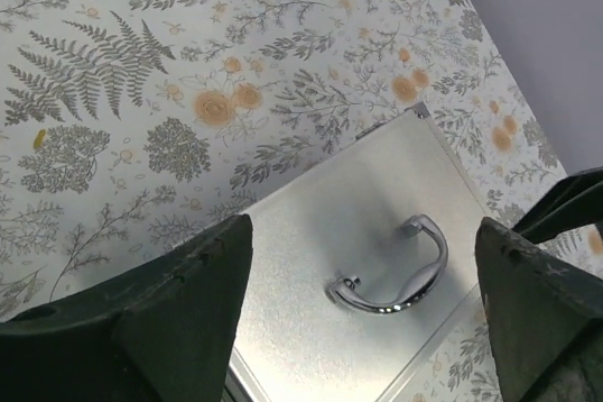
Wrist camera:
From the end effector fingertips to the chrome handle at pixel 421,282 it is 20.6 cm.
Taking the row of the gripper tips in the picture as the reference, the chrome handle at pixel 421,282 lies below it.
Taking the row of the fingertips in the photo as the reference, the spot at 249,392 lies below it.
